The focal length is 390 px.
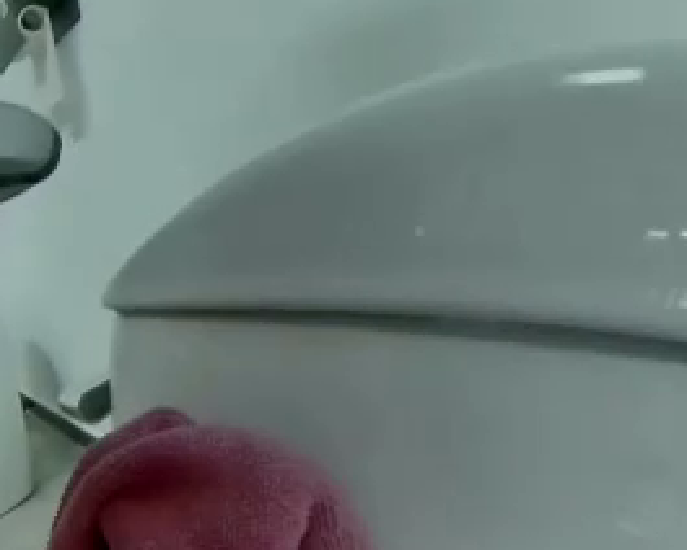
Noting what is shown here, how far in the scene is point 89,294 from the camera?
0.688 m

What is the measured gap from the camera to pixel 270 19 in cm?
39.6

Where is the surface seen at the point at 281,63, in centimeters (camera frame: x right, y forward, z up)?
(-5.5, 40.4, 22.3)

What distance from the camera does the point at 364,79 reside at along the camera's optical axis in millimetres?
373

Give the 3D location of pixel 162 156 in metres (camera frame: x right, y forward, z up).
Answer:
(-0.240, 0.508, 0.174)

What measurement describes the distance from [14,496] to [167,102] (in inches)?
41.30

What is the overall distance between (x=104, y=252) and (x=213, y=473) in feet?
2.223

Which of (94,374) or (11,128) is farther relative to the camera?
(94,374)

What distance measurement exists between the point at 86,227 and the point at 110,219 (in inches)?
3.40

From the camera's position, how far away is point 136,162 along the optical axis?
0.533 metres

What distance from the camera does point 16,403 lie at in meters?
0.718

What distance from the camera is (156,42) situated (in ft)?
1.529

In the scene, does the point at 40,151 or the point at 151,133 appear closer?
the point at 40,151

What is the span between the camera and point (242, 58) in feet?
1.382

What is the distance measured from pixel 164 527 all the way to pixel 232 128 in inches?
17.87

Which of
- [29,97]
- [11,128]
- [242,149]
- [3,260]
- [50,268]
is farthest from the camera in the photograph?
[3,260]

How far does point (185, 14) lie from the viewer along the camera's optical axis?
43.7cm
